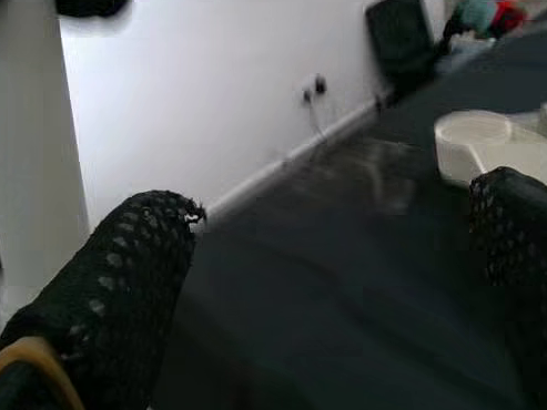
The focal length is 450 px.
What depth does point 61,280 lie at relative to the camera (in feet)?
0.224

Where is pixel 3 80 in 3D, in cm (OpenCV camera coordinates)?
(-8.1, -3.8, 13.7)

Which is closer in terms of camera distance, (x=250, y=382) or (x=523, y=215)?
(x=523, y=215)

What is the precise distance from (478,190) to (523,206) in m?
0.017

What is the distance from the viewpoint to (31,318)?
63 mm

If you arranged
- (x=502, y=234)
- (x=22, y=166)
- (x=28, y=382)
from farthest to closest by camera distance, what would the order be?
(x=22, y=166) > (x=502, y=234) > (x=28, y=382)

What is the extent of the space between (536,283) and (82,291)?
72 mm

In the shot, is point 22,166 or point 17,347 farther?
point 22,166

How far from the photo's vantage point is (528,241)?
2.97 inches

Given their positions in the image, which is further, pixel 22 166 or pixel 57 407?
pixel 22 166

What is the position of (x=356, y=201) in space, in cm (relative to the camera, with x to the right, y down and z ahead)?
(6.8, -0.3, 36.0)

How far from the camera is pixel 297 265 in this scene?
1.006 ft

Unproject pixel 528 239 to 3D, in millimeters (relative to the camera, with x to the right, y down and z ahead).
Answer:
(44, 6, 76)

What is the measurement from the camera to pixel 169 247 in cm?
8.6

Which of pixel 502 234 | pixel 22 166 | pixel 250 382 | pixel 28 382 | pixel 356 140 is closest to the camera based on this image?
pixel 28 382

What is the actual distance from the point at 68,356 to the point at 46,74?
10.7 cm

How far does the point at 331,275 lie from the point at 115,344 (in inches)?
9.16

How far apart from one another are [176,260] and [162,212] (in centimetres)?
1.0

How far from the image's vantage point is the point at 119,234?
0.253 ft

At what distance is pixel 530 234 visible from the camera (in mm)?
75

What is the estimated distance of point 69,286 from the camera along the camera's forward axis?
0.067m

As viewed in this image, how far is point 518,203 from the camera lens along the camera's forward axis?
8.2cm

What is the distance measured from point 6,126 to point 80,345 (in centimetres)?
10.9
